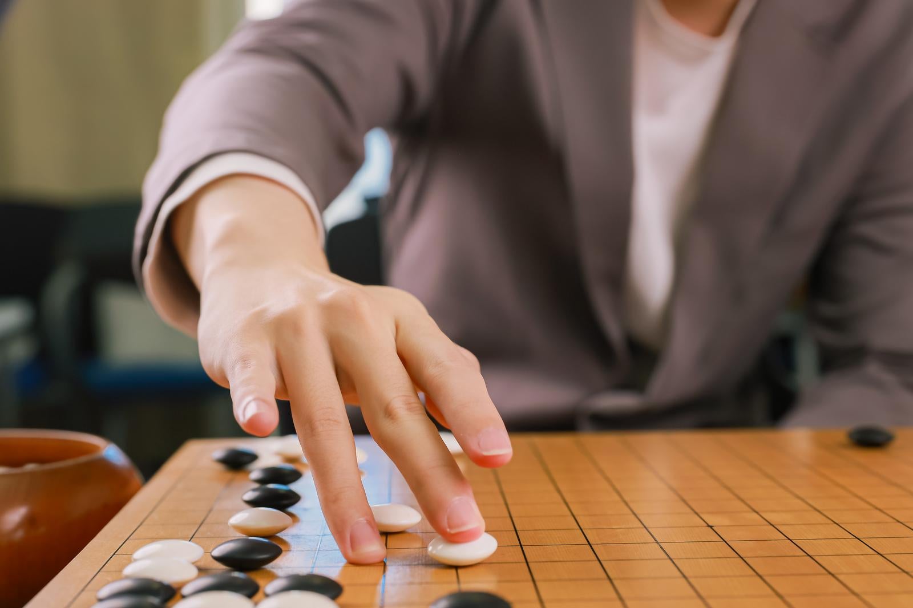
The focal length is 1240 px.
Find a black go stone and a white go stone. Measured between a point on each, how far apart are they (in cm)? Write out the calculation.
Black go stone: at (222, 584), depth ≈ 35.1 cm
White go stone: at (215, 600), depth ≈ 33.9 cm
Offset in the image plane ≈ 0.2 cm
Depth offset = 35.1 − 33.9 = 1.2 cm
Total distance = √(offset in the image plane² + depth offset²) = √(0.2² + 1.2²) = 1.2 cm
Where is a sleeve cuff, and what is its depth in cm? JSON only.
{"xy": [164, 256], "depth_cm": 49.4}
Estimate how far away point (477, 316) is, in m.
0.66
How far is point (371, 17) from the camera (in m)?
0.62
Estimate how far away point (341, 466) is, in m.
0.38
